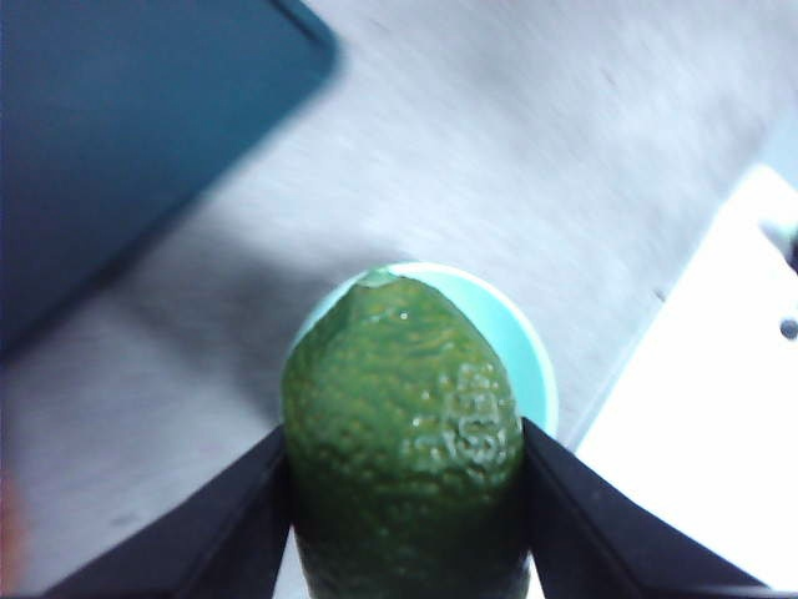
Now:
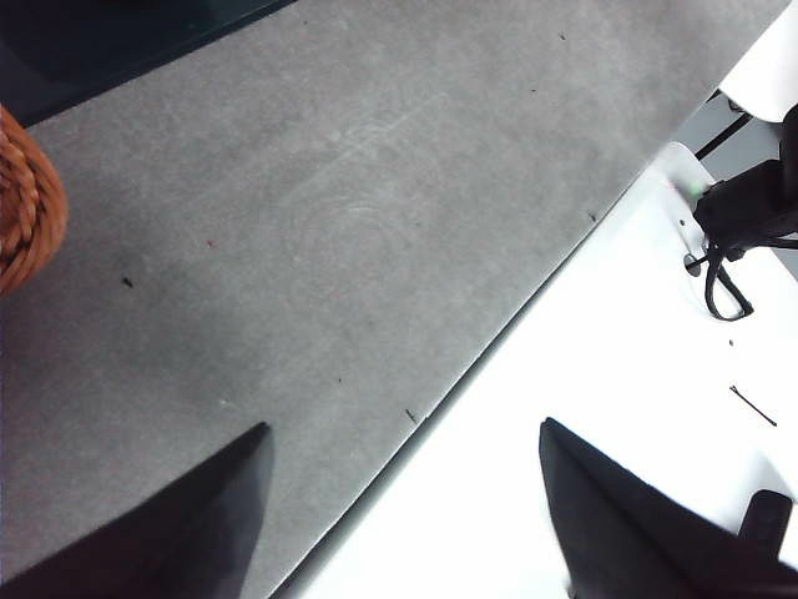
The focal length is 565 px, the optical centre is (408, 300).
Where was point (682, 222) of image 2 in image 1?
[774, 274]
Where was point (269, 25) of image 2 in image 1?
[257, 166]
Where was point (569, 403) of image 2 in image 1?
hidden
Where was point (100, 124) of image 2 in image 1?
[85, 340]
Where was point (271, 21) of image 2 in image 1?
[258, 161]
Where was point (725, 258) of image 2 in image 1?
out of view
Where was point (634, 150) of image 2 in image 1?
[705, 196]
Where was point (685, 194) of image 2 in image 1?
[776, 237]
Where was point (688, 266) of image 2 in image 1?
[785, 330]
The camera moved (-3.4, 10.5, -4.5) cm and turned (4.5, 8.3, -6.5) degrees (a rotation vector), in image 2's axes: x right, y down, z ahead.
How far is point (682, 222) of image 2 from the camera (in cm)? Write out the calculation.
Same point in image 1: (774, 274)
Lens distortion: small
With the camera's turn undone = (774, 274) rotated by (-4.5, -8.3, 6.5) degrees = (666, 353)
Shift in y = 353 - 222 = 131 px
Pixels from centre = 353 - 300 = 53 px
Depth = (focal length * move down - pixels from centre * move ahead) / shift = (565 * 10.5 - 53 * (-4.5)) / 131 = (5932.5 - (-238.5)) / 131 = 6171 / 131 = 47.1 cm
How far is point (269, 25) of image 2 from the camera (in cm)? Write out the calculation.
Same point in image 1: (257, 166)
Lens distortion: small
With the camera's turn undone = (257, 166) rotated by (-4.5, -8.3, 6.5) degrees = (183, 185)
Shift in y = 185 - 25 = 160 px
Pixels from centre = 185 - 300 = -115 px
Depth = (focal length * move down - pixels from centre * move ahead) / shift = (565 * 10.5 - (-115) * (-4.5)) / 160 = (5932.5 - 517.5) / 160 = 5415 / 160 = 33.8 cm
